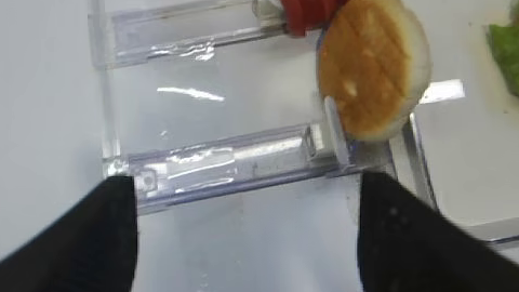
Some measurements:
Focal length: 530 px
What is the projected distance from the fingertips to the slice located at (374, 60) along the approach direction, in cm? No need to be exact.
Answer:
Still 19 cm.
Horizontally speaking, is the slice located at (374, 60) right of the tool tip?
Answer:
yes
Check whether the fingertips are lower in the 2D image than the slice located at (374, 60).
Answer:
Yes.
